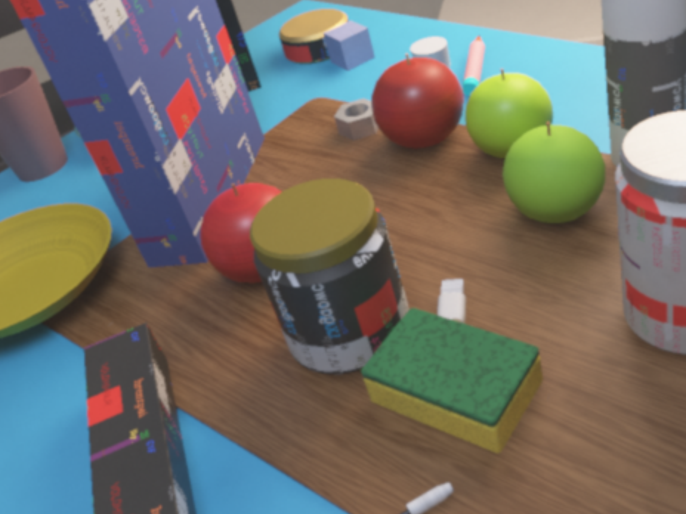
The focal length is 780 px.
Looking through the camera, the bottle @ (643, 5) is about 0.50 metres away.
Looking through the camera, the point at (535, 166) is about 0.53 metres away.
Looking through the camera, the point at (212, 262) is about 0.58 metres away.
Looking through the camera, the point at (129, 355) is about 0.52 metres away.
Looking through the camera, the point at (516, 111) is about 0.60 metres away.
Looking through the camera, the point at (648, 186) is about 0.39 metres away.
